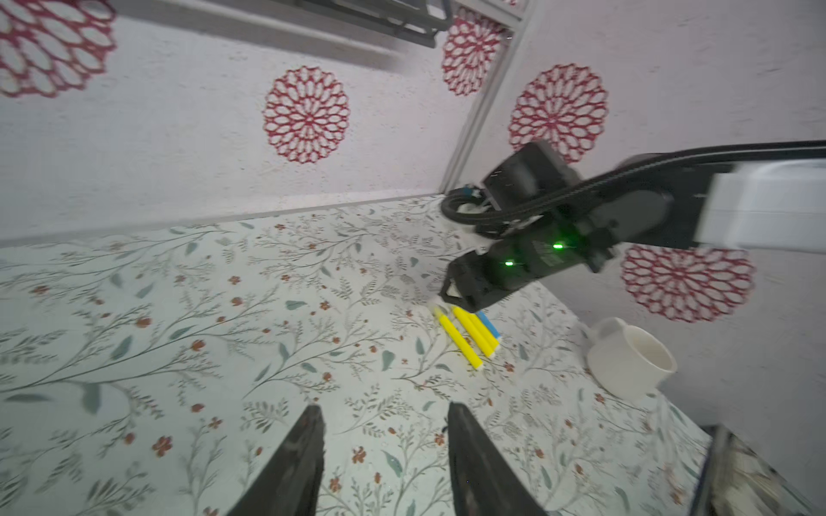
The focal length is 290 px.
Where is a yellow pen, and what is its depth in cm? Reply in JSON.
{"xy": [448, 327], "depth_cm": 47.7}
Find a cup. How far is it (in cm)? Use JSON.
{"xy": [629, 359], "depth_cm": 46.9}
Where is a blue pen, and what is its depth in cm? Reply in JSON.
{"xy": [486, 323], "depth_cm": 50.0}
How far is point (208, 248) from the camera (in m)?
0.467
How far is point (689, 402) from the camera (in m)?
0.562
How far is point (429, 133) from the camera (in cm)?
72.4
